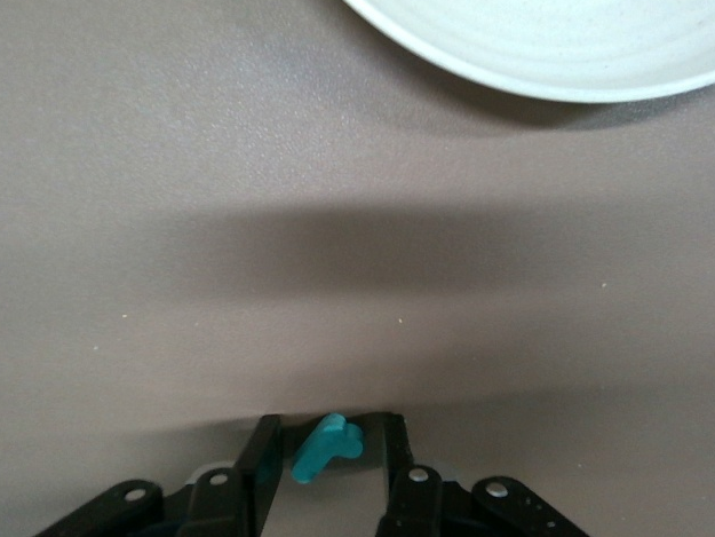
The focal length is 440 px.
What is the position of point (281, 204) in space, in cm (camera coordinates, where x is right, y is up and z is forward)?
(-2.4, 2.0, 14.1)

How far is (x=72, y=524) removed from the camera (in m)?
0.096

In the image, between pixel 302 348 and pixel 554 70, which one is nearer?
pixel 554 70

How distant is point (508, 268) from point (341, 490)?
0.100 metres

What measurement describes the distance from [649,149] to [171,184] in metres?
0.155

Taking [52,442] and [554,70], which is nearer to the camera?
[554,70]

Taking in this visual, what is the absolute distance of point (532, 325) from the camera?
154mm

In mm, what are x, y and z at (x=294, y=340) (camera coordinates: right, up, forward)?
(-21, -24, 150)

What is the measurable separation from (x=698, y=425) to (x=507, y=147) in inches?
5.11

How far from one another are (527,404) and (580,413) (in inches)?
0.82

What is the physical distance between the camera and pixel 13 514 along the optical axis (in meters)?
0.156

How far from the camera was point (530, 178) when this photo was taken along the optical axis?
0.144 m

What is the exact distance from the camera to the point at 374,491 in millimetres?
163

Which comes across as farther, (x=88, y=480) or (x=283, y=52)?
(x=88, y=480)

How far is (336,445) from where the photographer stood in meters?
0.150

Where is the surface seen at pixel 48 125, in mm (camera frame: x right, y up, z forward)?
(-93, 43, 133)

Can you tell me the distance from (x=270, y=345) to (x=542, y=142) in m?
0.111

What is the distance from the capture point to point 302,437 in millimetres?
157

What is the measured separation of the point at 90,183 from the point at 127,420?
0.264 ft

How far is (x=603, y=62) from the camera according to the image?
4.97 inches

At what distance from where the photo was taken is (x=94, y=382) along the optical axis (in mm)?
149
